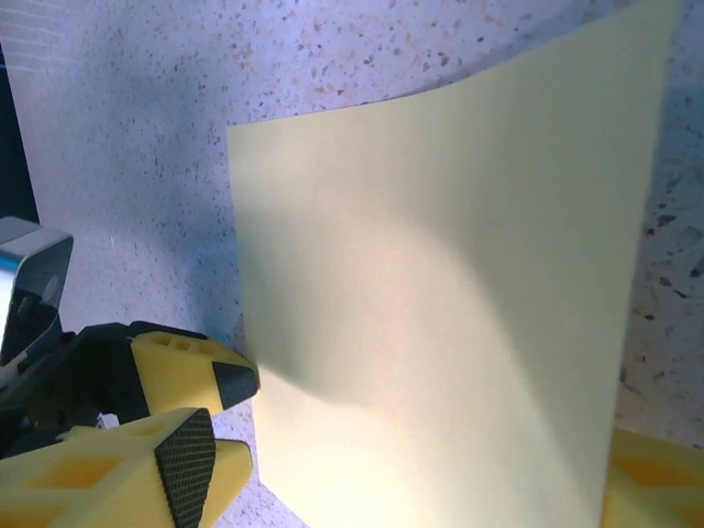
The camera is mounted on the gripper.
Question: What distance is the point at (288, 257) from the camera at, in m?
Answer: Approximately 0.18 m.

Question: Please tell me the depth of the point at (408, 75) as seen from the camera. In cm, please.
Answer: Looks like 12 cm.

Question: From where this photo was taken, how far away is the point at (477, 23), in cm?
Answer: Maybe 10 cm.

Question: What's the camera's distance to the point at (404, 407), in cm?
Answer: About 15 cm.

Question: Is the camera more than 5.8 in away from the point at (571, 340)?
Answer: no

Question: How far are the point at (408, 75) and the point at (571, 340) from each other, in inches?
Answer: I get 3 in.

